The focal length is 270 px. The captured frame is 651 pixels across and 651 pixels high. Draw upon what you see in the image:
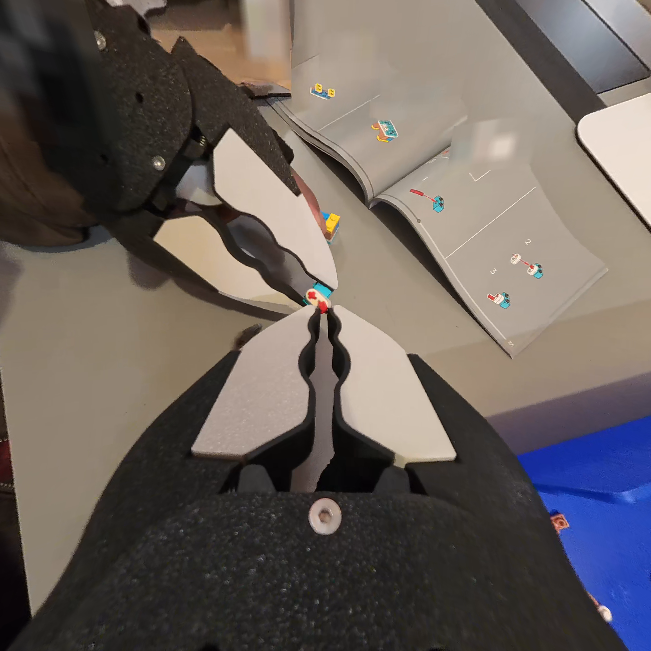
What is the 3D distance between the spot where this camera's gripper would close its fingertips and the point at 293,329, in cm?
4.0

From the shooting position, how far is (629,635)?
6.84 inches

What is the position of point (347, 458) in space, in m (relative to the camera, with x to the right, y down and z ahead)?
(0.006, 0.036, 0.075)

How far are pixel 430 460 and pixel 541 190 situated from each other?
0.290m

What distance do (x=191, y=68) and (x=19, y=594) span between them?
33.9cm

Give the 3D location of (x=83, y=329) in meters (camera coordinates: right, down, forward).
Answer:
(-0.191, 0.003, 0.215)

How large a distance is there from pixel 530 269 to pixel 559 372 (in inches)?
3.47

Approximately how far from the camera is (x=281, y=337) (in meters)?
0.103

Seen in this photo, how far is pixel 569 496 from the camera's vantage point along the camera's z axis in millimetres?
193

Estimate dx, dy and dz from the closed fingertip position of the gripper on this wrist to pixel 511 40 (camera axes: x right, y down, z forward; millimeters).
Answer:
(215, -322, 171)

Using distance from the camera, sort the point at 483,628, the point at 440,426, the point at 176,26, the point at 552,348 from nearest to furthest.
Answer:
the point at 483,628 → the point at 440,426 → the point at 552,348 → the point at 176,26

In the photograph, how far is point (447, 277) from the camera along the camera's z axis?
0.237m

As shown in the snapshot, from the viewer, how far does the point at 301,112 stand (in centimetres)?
27.4

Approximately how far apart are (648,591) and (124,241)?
38.6 centimetres

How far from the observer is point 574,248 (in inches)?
9.64

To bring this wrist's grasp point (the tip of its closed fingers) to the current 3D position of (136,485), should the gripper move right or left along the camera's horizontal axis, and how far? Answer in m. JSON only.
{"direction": "left", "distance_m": 0.039}

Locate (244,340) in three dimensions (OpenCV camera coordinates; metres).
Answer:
(-0.064, 0.012, 0.217)

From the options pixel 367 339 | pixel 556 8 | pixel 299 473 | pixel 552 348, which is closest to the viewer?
pixel 367 339

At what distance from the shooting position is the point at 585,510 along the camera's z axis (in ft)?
0.628

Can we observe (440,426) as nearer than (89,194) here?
Yes

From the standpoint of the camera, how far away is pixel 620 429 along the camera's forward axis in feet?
0.639

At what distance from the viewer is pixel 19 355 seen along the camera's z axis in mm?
208

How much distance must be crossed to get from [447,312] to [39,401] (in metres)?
0.321

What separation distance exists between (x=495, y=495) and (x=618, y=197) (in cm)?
35.9

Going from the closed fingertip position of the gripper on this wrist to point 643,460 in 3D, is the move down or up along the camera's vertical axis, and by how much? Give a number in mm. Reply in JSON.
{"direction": "down", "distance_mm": 73}

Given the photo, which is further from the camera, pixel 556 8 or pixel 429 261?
pixel 556 8

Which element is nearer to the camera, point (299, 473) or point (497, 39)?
point (299, 473)
